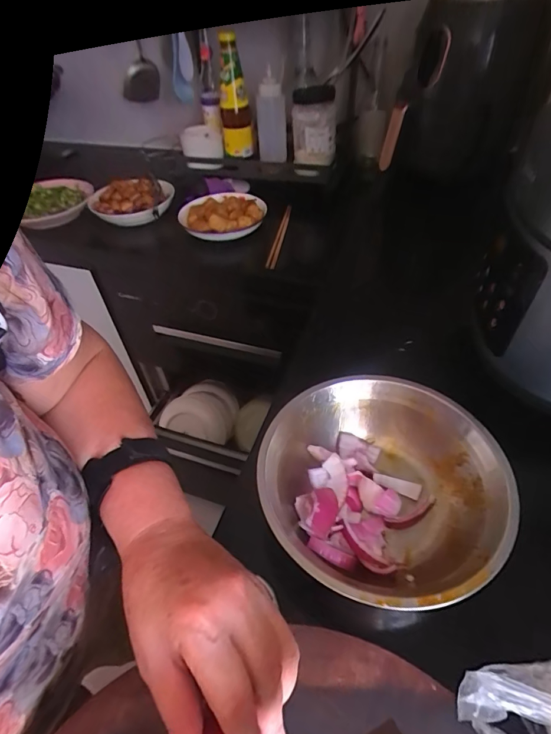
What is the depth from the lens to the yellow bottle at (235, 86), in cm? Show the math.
Edges: (227, 29), (240, 158)
Real span across the view: about 28.7 cm
Apparent span = sqrt((240 - 227)^2 + (158 - 29)^2) = 130 px
Focal length: about 400 px
Distance from the camera = focal length * real span / apparent span = 400 * 28.7 / 130 = 88.3 cm
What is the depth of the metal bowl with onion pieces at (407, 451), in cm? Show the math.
Edges: (257, 492), (518, 492)
Real span across the view: about 23.6 cm
Apparent span = 518 - 257 = 261 px
Distance from the camera = focal length * real span / apparent span = 400 * 23.6 / 261 = 36.2 cm
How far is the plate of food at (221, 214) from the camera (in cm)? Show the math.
Edges: (177, 218), (267, 211)
Real span across the view: about 19.8 cm
Apparent span = sqrt((267 - 177)^2 + (218 - 211)^2) = 90 px
Distance from the camera = focal length * real span / apparent span = 400 * 19.8 / 90 = 88.0 cm
